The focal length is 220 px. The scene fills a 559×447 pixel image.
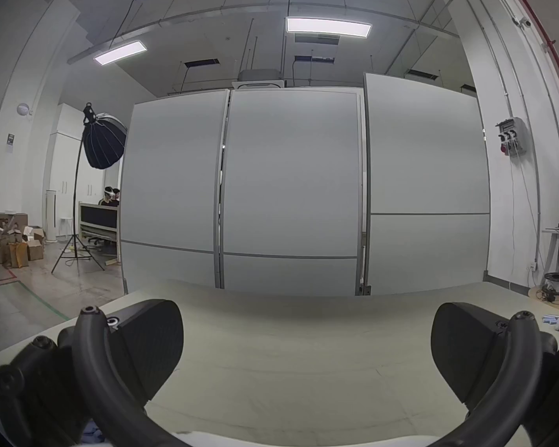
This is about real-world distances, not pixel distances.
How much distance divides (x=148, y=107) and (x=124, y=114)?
740.0cm

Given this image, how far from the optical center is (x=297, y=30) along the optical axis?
2365 mm

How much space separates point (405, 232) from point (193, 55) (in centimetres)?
755.3

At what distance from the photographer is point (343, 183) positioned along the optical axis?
4.769 ft

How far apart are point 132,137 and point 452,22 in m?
5.696

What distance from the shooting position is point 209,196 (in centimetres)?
155.0

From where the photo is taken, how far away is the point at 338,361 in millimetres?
577

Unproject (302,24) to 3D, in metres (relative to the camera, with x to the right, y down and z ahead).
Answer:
(0.220, -2.725, 2.220)

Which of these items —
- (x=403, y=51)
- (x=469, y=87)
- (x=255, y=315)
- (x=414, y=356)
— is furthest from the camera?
(x=469, y=87)

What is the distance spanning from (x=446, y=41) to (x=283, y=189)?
20.713ft

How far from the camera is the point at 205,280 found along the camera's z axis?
1.591 metres

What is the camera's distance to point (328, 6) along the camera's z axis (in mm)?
2473

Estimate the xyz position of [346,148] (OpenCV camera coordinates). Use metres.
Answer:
(0.463, -0.516, 1.435)

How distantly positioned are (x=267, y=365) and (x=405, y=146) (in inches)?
62.24

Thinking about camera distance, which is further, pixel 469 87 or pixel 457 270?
pixel 469 87

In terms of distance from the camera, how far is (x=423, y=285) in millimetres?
1419

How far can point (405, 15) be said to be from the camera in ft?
9.496

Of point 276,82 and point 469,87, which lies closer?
point 276,82

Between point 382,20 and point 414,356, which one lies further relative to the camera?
point 382,20

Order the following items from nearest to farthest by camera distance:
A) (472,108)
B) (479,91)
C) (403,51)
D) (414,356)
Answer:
(414,356)
(472,108)
(479,91)
(403,51)

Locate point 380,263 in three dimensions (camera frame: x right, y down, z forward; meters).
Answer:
(0.693, 0.293, 1.442)

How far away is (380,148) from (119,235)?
88.04 inches

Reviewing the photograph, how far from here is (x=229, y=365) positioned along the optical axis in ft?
1.851
